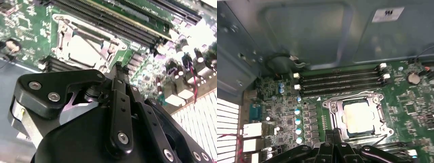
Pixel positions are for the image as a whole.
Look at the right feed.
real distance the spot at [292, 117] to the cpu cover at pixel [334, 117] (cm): 6.5
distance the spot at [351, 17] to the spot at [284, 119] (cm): 16.9
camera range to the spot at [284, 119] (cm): 20.9
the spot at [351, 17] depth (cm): 14.2
